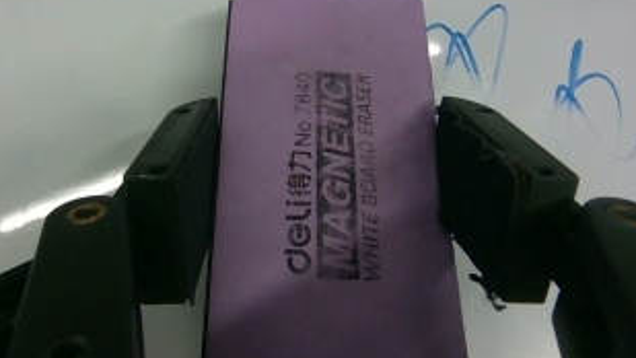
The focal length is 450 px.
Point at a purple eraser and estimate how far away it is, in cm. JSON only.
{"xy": [336, 289], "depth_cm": 7.8}
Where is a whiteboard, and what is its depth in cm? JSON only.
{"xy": [21, 75], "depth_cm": 13.3}
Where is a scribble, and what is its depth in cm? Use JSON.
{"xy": [567, 91], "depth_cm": 14.3}
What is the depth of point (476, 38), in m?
0.149
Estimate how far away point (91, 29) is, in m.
0.141
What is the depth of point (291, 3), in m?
0.102
